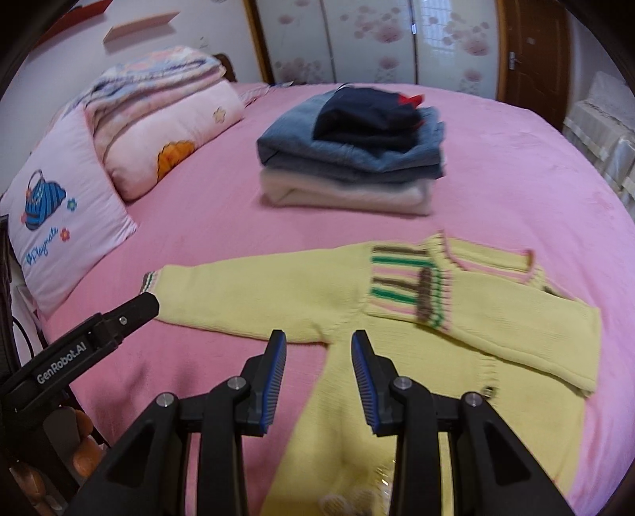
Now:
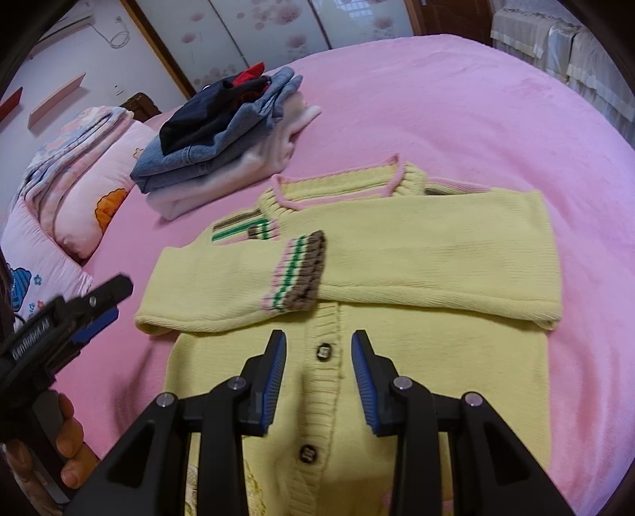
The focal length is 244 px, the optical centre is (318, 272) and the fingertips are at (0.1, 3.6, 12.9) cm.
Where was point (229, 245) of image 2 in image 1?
[394, 274]
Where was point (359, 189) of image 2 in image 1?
[503, 267]
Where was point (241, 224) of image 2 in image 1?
[406, 257]
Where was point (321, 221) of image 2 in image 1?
[486, 288]
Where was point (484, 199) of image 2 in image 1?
[572, 305]
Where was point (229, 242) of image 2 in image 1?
[394, 271]
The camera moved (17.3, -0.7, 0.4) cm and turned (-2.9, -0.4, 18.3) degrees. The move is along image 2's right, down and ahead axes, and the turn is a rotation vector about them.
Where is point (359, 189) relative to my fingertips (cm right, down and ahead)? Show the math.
Match in image 1: (503, 267)
Lens distortion: too large to triangulate
Depth ≈ 22.9 cm
Right of the camera ≈ 4.1 cm
Down from the camera ≈ -8.3 cm
Offset = (right, down, depth) - fingertips = (4.1, -8.3, 22.9) - (0.1, 3.6, 12.9) = (4.0, -11.9, 10.0) cm
Would the fingertips close on that exact spot? no
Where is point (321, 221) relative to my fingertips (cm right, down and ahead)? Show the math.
Match in image 1: (486, 288)
Lens distortion: too large to triangulate
Depth ≈ 20.8 cm
Right of the camera = (x - centre x) · depth / focal length = (321 - 318) · 20.8 / 244 = 0.3 cm
Down from the camera = (y - centre y) · depth / focal length = (221 - 272) · 20.8 / 244 = -4.3 cm
Offset = (right, down, depth) - fingertips = (0.3, -4.3, 20.8) - (0.1, 3.6, 12.9) = (0.2, -7.9, 7.9) cm
Would the fingertips close on that exact spot? no
